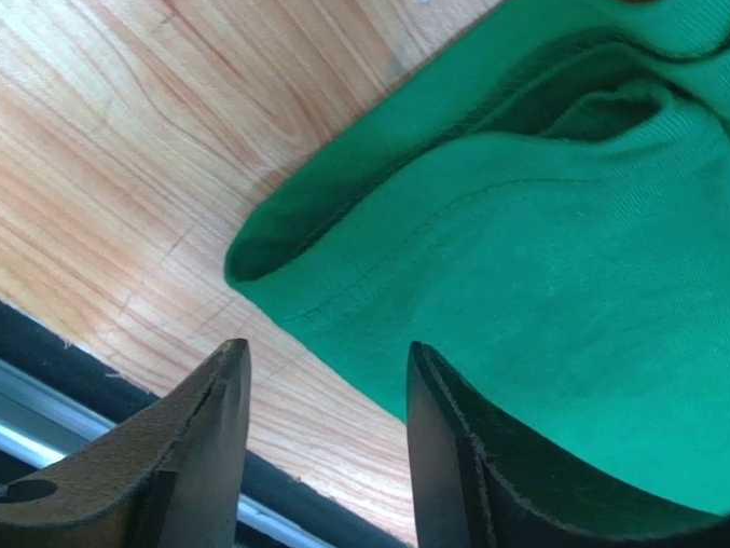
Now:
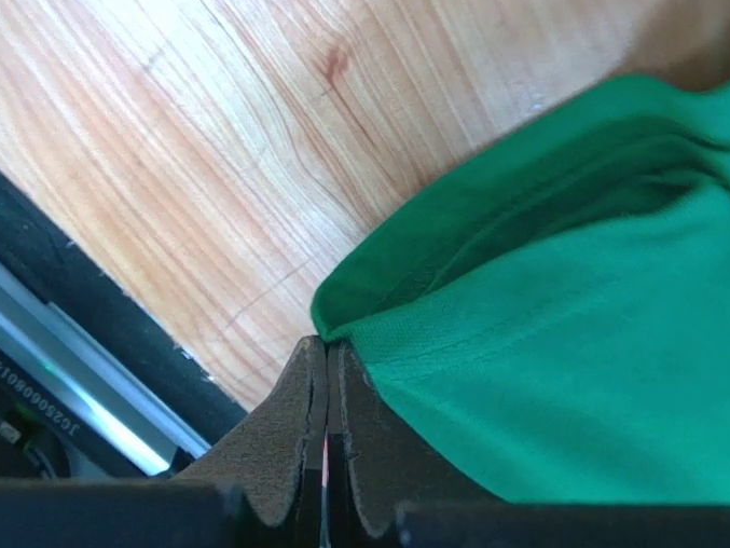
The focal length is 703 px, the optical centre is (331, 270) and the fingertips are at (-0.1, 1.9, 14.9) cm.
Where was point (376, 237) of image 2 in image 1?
[287, 190]
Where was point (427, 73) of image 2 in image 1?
out of view
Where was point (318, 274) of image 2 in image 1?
[210, 238]
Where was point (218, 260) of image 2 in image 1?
[89, 241]
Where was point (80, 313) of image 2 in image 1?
out of view
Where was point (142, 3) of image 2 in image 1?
out of view
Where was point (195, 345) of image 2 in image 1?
[89, 340]
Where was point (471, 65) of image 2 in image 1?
out of view
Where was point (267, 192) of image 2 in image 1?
[126, 152]
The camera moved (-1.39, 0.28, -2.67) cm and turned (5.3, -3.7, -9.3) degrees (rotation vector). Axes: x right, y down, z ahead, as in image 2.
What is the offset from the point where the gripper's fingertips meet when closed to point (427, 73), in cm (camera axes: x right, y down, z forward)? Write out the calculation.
In image 1: out of view, so can't triangulate
Depth by eye ≈ 15.8 cm
Right of the camera = (x - centre x) × depth / focal length = (427 - 331) × 15.8 / 703 = 2.2 cm
Down from the camera = (y - centre y) × depth / focal length = (73 - 270) × 15.8 / 703 = -4.4 cm
From the fingertips = (right, down, depth) - fingertips = (2.2, -4.4, 15.8) - (-0.1, 1.9, 14.9) = (2.3, -6.3, 0.9) cm
Between the fingers? no
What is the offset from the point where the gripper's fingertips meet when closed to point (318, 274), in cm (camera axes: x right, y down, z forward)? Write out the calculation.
In image 1: (210, 238)
Lens distortion: small
Without the rotation = (210, 238) rotated by (-5.3, 3.7, 9.3) degrees = (258, 288)
Parallax in x = 258 - 318 = -60 px
Pixels from centre = 258 - 331 = -73 px
Depth = (focal length × move right - pixels from centre × move ahead) / parallax = (703 × (-1.39) - (-73) × (-2.67)) / (-60) = (-977.17 - 194.91) / (-60) = -1172.08 / (-60) = 19.5 cm
Right of the camera = (x - centre x) × depth / focal length = (318 - 331) × 19.5 / 703 = -0.4 cm
Down from the camera = (y - centre y) × depth / focal length = (274 - 270) × 19.5 / 703 = 0.1 cm
From the fingertips = (right, down, depth) - fingertips = (-0.4, 0.1, 19.5) - (-0.1, 1.9, 14.9) = (-0.3, -1.8, 4.6) cm
Between the fingers? no
